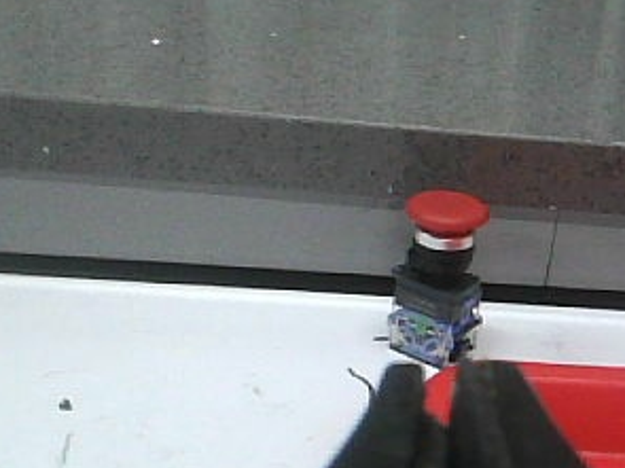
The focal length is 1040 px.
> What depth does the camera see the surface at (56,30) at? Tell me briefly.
Its depth is about 62.7 centimetres.
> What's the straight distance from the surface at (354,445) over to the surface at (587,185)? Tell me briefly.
Just about 43.9 centimetres.
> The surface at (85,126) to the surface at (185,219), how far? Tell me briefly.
Best guess: 6.7 centimetres.
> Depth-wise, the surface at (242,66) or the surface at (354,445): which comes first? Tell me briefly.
The surface at (354,445) is closer.
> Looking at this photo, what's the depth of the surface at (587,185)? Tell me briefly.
Around 51.5 centimetres.
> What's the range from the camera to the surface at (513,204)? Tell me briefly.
About 52.4 centimetres from the camera.
